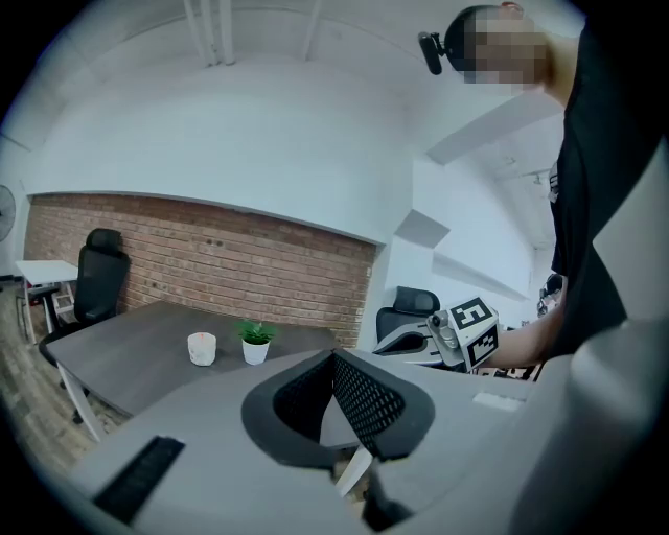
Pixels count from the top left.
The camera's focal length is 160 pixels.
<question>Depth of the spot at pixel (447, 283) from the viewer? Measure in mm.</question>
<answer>1410 mm</answer>
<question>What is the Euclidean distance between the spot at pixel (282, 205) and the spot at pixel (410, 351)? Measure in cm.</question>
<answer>89.2 cm</answer>
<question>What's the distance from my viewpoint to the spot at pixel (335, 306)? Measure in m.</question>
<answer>1.091 m</answer>
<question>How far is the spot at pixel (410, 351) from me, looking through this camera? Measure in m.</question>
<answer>0.204 m</answer>
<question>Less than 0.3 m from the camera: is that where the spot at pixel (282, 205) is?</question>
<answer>no</answer>
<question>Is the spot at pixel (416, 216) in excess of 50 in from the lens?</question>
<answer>no</answer>
